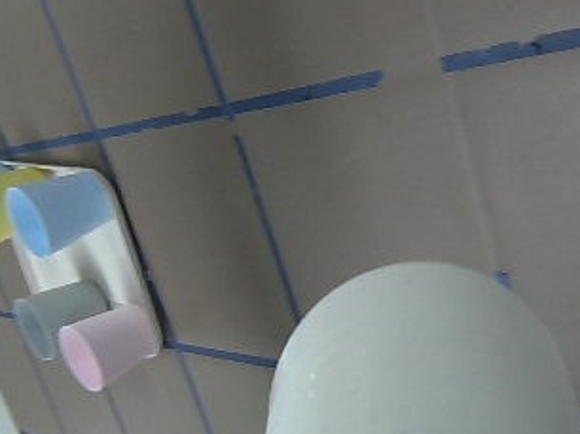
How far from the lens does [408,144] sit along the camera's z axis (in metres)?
0.580

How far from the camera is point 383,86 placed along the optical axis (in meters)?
0.578

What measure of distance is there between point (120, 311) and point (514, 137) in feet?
1.885

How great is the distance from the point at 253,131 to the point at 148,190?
201 mm

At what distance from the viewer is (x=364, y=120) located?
0.604 m

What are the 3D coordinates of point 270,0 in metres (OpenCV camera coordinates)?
(-0.013, -0.152, 0.633)

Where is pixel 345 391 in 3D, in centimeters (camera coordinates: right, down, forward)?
(1.0, 3.1, 15.4)

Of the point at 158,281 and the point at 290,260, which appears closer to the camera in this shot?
the point at 290,260

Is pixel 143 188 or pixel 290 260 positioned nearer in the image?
pixel 290 260

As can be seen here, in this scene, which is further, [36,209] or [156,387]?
[156,387]

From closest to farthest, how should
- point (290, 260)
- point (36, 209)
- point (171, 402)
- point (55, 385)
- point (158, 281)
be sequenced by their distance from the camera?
point (290, 260) → point (36, 209) → point (158, 281) → point (171, 402) → point (55, 385)

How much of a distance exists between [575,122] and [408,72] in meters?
0.121

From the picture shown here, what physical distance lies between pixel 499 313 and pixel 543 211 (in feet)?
1.189

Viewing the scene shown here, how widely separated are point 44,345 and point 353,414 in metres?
0.934

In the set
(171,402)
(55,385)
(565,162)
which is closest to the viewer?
(565,162)

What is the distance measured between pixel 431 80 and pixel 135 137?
38.8 centimetres

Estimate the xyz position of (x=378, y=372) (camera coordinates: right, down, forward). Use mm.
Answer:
(16, 28, 154)

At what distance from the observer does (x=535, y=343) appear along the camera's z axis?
0.550 feet

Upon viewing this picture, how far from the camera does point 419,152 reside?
576 millimetres

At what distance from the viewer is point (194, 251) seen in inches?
33.61

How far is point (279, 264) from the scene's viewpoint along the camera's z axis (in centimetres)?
75.1

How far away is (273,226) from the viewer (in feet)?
2.413

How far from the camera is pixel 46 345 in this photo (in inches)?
40.30
